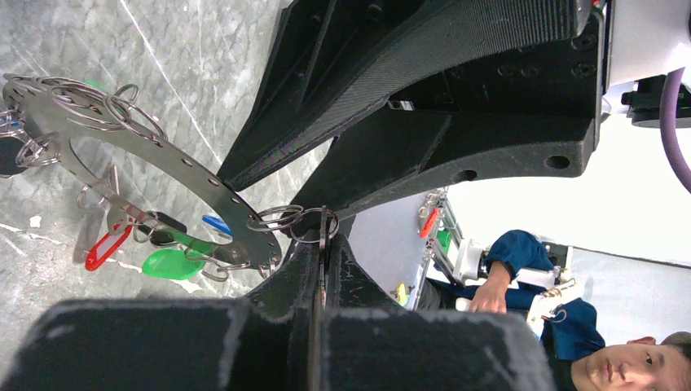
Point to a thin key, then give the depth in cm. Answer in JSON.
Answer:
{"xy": [323, 232], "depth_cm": 13.3}

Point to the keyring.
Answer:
(150, 125)

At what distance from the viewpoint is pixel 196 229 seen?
0.337m

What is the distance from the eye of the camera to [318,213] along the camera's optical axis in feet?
0.475

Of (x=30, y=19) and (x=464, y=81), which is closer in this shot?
(x=464, y=81)

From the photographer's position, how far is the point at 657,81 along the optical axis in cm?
34.9

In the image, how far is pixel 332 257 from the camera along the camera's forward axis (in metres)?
0.111

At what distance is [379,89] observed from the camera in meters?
0.105

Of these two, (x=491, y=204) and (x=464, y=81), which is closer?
(x=464, y=81)

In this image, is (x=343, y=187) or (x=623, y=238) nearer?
(x=343, y=187)

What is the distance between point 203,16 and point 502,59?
29.2 centimetres

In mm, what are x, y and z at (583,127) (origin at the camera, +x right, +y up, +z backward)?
(78, 23, -115)

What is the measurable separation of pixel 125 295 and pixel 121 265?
0.087 ft

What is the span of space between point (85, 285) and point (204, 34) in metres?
0.232

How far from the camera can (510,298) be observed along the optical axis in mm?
1106

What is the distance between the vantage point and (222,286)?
37.2cm

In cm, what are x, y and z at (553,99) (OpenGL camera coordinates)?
(7.0, 3.3, -11.7)

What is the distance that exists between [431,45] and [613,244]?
8.719ft

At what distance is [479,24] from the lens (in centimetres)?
8.8
